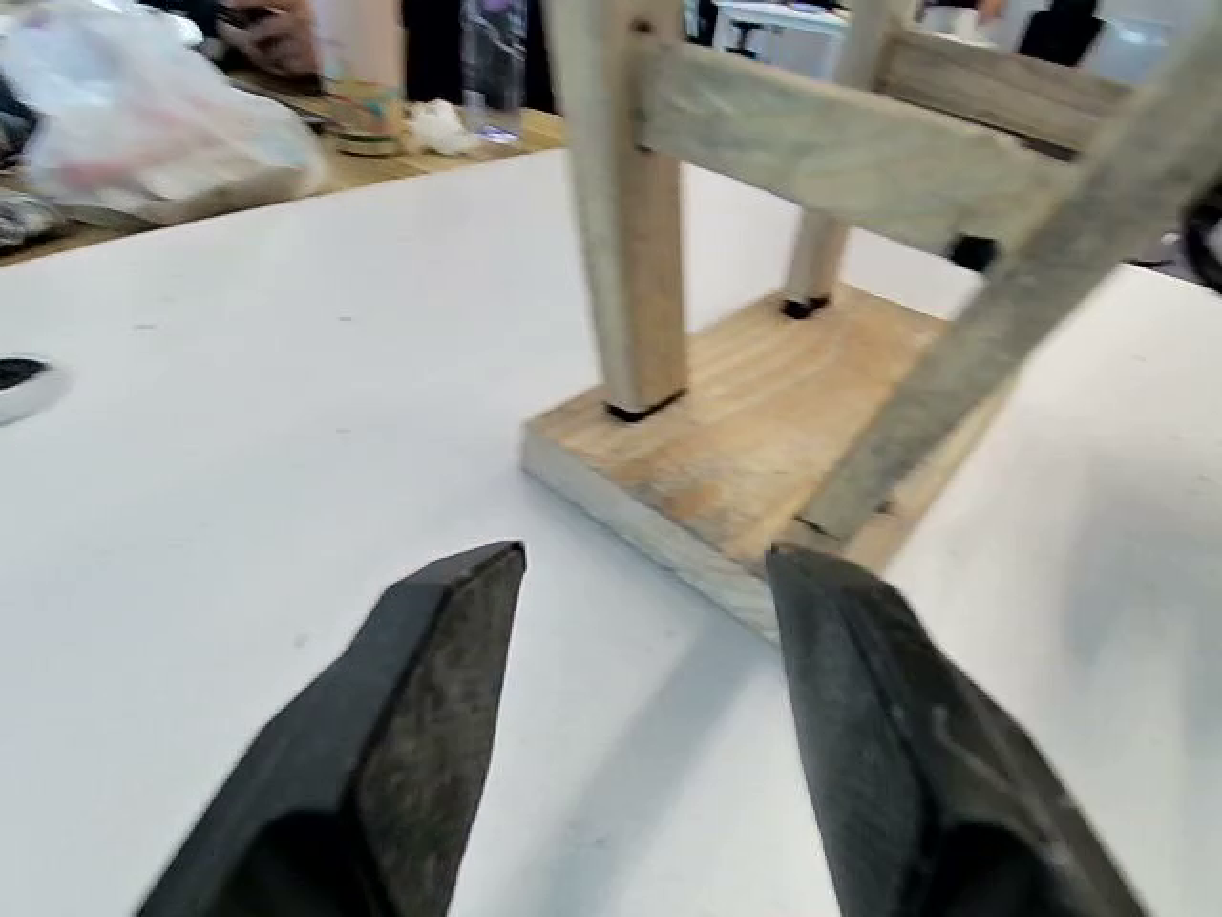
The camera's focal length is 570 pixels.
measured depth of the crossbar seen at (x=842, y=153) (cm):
12
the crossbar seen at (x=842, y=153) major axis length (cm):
9
